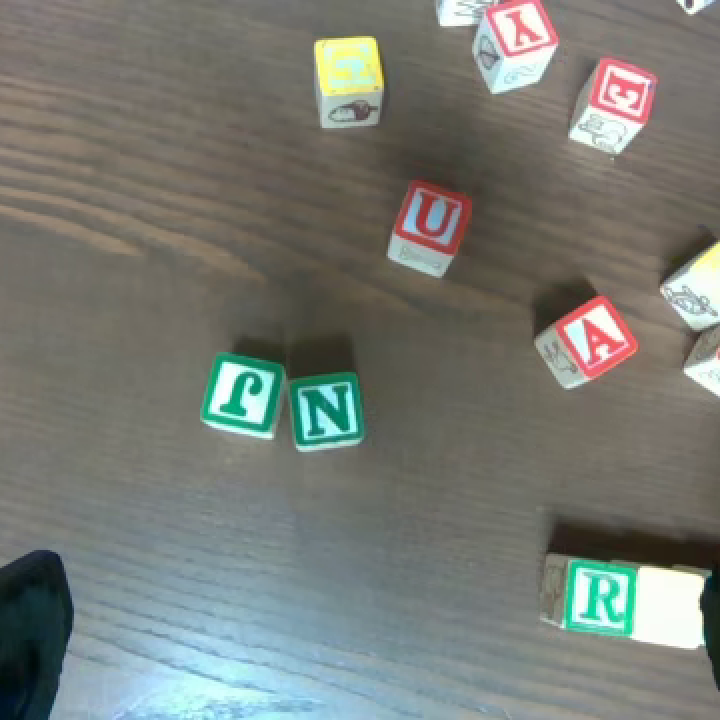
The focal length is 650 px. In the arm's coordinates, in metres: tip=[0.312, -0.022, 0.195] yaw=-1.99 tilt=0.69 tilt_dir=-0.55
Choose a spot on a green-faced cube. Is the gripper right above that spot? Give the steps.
Green-faced cube: at (245, 383)
Going straight down, the gripper lands at: (326, 538)
Offset right in the image ≈ -0.037 m
Offset up in the image ≈ 0.063 m
Image right, in the arm's axes = (cos(yaw), sin(yaw)) = (cos(-1.99), sin(-1.99)) = (-0.407, -0.913)
Image up, in the arm's axes = (-sin(yaw), cos(yaw)) = (0.913, -0.407)
Move = offset right × image right + offset up × image up = -0.037 × (-0.407, -0.913) + 0.063 × (0.913, -0.407) = (0.073, 0.008) m
Target = tip + move = (0.312, -0.022) + (0.073, 0.008) = (0.385, -0.014) m
Length of the move = √(0.073² + 0.008²) = 0.073 m
Lined up (within 0.02 m)? 0.073 ≥ 0.02, so no
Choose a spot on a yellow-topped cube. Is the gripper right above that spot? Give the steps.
Yellow-topped cube: at (347, 69)
Going straight down, the gripper lands at: (326, 538)
Offset right in the image ≈ 0.003 m
Offset up in the image ≈ 0.215 m
Image right, in the arm's axes = (cos(yaw), sin(yaw)) = (cos(-1.99), sin(-1.99)) = (-0.407, -0.913)
Image up, in the arm's axes = (-sin(yaw), cos(yaw)) = (0.913, -0.407)
Move = offset right × image right + offset up × image up = 0.003 × (-0.407, -0.913) + 0.215 × (0.913, -0.407) = (0.195, -0.090) m
Target = tip + move = (0.312, -0.022) + (0.195, -0.090) = (0.507, -0.112) m
Length of the move = √(0.195² + (-0.090)²) = 0.215 m
Lined up (within 0.02 m)? 0.215 ≥ 0.02, so no
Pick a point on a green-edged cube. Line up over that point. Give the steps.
Green-edged cube: at (587, 589)
Going straight down, the gripper lands at: (326, 538)
Offset right in the image ≈ 0.107 m
Offset up in the image ≈ -0.019 m
Image right, in the arm's axes = (cos(yaw), sin(yaw)) = (cos(-1.99), sin(-1.99)) = (-0.407, -0.913)
Image up, in the arm's axes = (-sin(yaw), cos(yaw)) = (0.913, -0.407)
Move = offset right × image right + offset up × image up = 0.107 × (-0.407, -0.913) + (-0.019) × (0.913, -0.407) = (-0.061, -0.090) m
Target = tip + move = (0.312, -0.022) + (-0.061, -0.090) = (0.251, -0.112) m
Length of the move = √((-0.061)² + (-0.090)²) = 0.109 m
Lined up before the move (within 0.02 m)? 0.109 ≥ 0.02, so no
